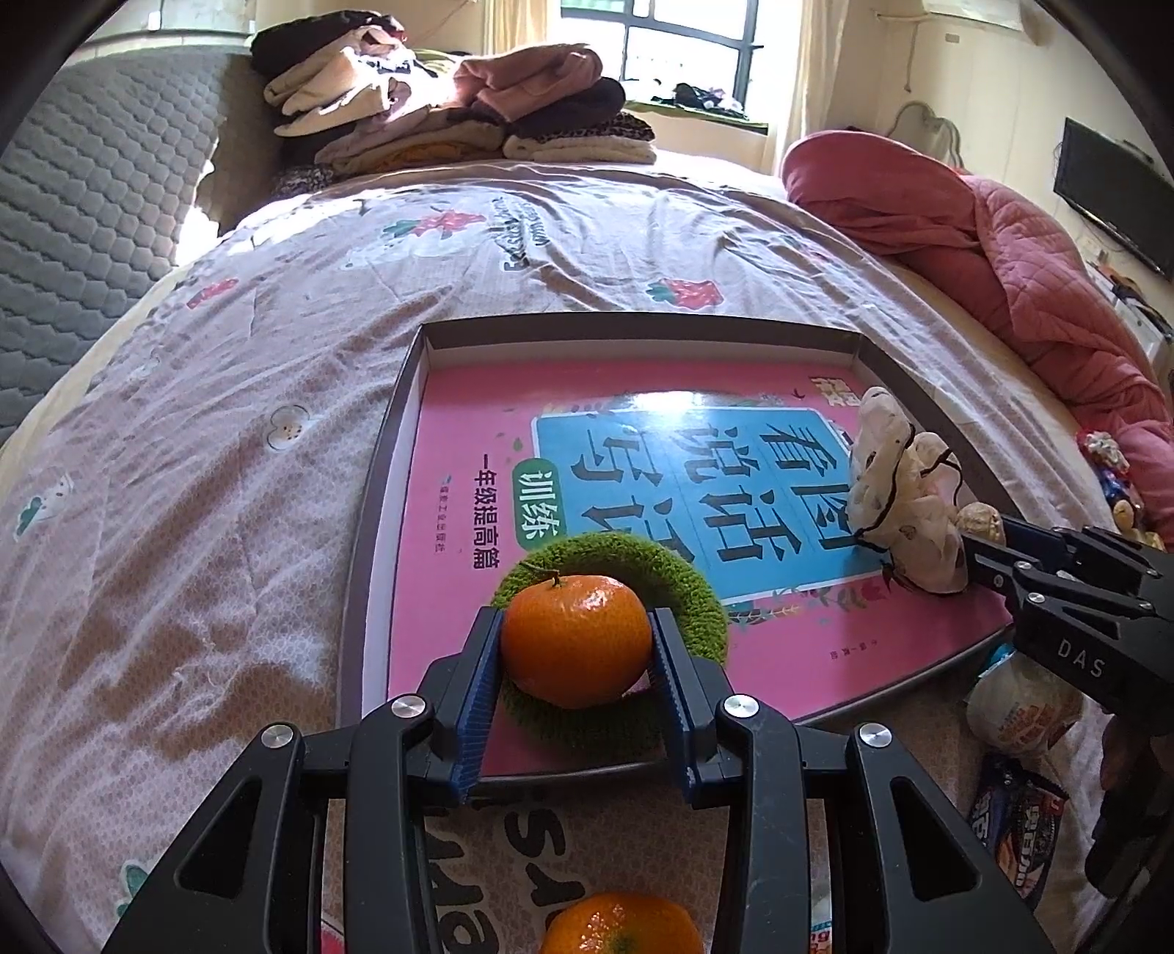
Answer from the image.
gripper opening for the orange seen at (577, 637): 3.5 cm
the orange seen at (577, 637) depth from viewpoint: 9.7 cm
